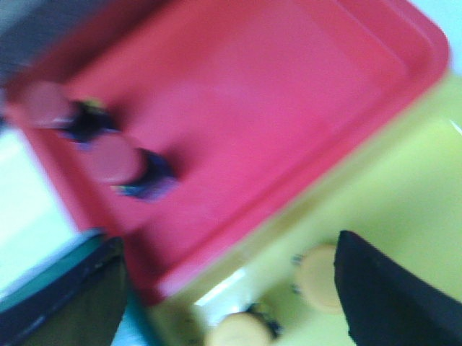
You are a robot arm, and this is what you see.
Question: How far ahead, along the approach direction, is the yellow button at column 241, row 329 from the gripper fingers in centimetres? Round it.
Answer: about 6 cm

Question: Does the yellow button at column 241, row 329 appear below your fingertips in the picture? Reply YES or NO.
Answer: YES

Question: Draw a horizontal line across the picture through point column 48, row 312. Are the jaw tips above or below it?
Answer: above

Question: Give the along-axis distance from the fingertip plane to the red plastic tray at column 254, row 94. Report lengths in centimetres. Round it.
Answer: about 22 cm

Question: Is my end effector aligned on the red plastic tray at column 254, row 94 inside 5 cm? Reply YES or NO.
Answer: YES

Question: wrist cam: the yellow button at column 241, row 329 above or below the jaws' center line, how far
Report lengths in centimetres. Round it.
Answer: down by 9 cm

